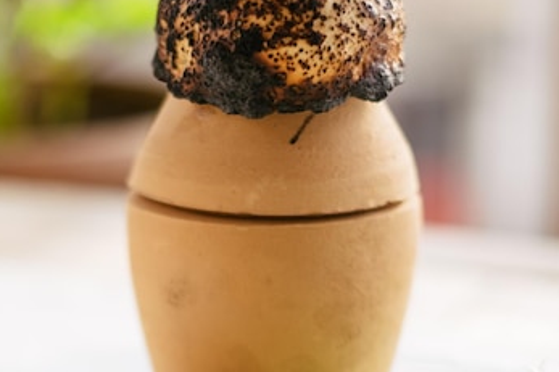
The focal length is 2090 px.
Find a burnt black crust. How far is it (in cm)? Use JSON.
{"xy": [279, 41], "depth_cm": 63.3}
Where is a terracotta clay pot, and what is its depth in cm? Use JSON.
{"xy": [274, 264], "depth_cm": 66.9}
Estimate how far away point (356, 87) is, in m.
0.649
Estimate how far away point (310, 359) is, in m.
0.689
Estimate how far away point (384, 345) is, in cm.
70.4
